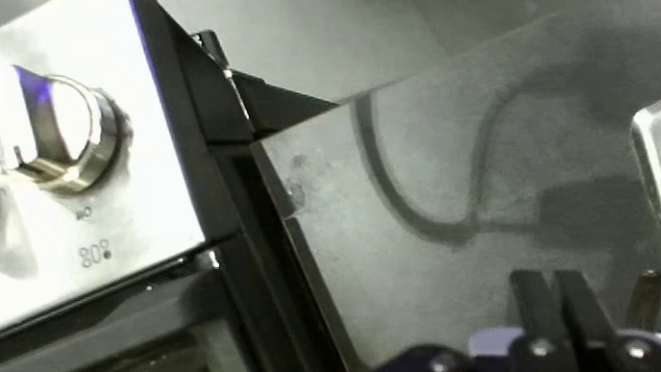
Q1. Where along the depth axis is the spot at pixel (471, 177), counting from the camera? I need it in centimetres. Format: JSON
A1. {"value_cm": 35.5}

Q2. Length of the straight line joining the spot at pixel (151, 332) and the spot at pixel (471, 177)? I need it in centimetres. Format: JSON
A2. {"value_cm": 16.9}

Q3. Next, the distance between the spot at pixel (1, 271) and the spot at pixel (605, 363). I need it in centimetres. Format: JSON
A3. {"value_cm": 28.6}

